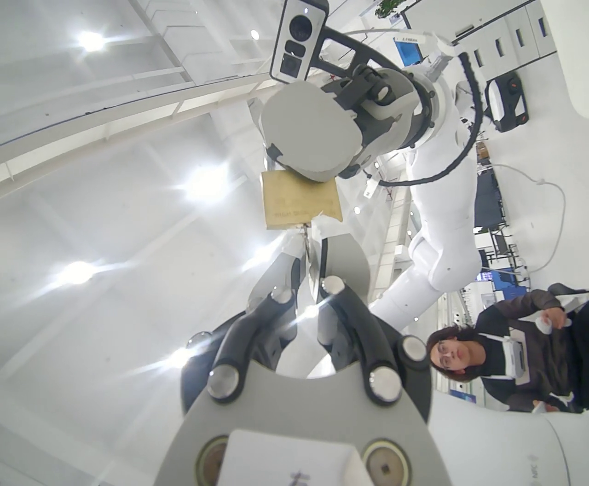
Q1. How much farther from the camera is pixel x=234, y=239 than pixel x=292, y=142, in m? Digits only.
A1. 3.02

Q2. Does the camera see pixel x=155, y=215 at a greater distance than pixel x=80, y=304? Yes or no?
A2. yes

Q3. How far off is pixel x=208, y=262 from whoever took this picture, in m? Digits only.
A3. 2.81

Q4. How far away from the viewer does pixel x=122, y=204 sit, in m? Digits only.
A4. 2.25

Q5. Tell me the distance from the viewpoint to pixel x=189, y=11. (Unit: m) Digits only.
A5. 3.21

